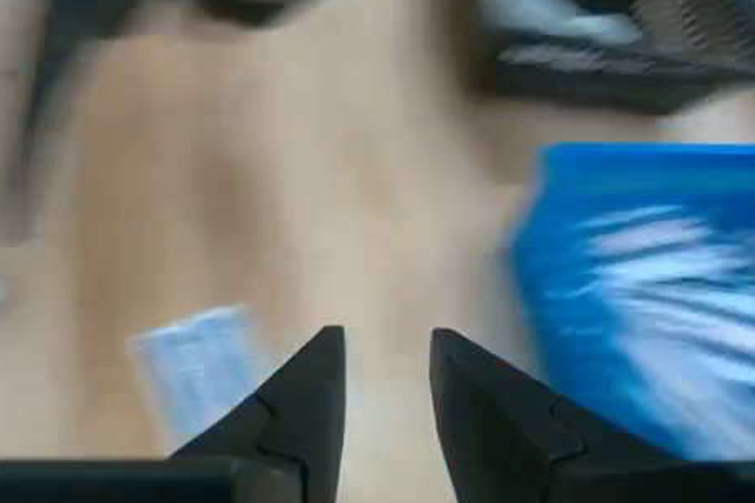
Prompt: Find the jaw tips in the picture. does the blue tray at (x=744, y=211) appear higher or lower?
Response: Higher.

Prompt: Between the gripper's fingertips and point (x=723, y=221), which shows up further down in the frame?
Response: The gripper's fingertips.

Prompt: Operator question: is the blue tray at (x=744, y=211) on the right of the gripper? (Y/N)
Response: Y.

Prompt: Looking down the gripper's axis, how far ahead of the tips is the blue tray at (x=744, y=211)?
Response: Approximately 5.9 inches.

